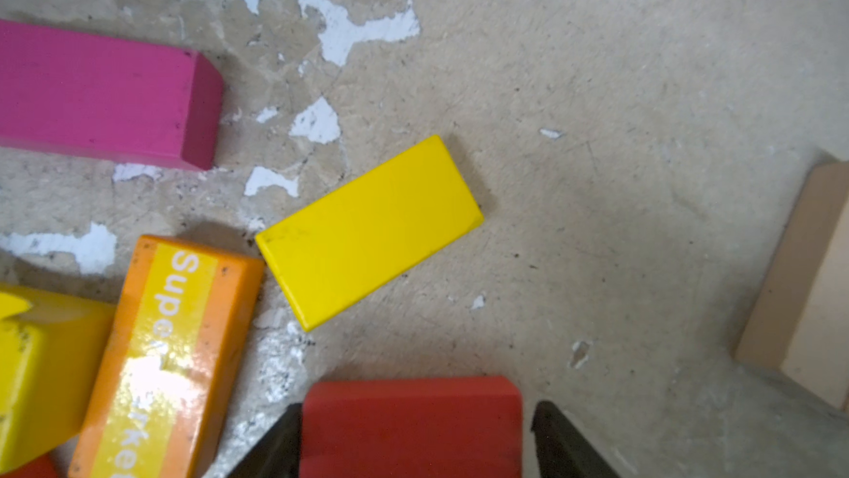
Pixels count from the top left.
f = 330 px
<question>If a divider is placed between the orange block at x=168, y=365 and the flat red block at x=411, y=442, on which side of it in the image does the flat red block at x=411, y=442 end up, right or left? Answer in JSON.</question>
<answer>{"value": "right"}</answer>
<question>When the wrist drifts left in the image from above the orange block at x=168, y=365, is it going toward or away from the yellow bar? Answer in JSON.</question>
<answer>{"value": "away from"}</answer>
